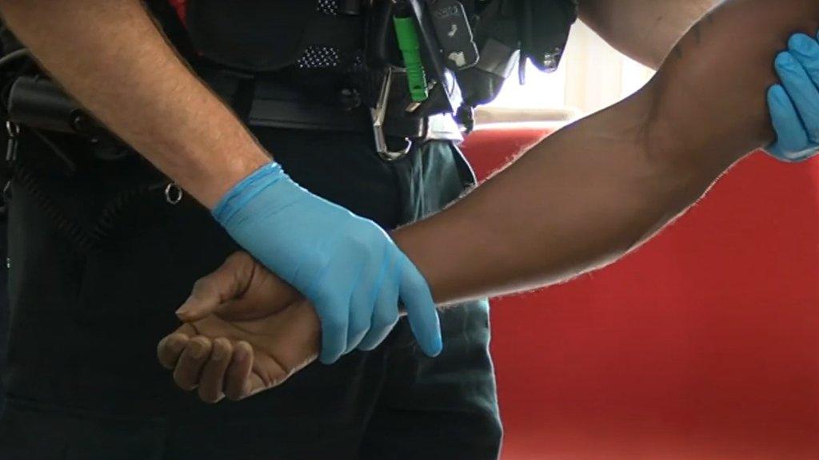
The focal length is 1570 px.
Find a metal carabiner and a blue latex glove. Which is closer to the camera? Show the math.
Metal carabiner: pixel (380, 123), depth ≈ 127.2 cm
Blue latex glove: pixel (331, 262), depth ≈ 114.3 cm
Comparison: 114.3 < 127.2
Answer: blue latex glove
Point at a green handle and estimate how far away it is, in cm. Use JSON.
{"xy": [411, 57], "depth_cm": 127.5}
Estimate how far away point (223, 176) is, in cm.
114.4
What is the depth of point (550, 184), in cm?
125.3
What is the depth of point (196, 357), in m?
1.066
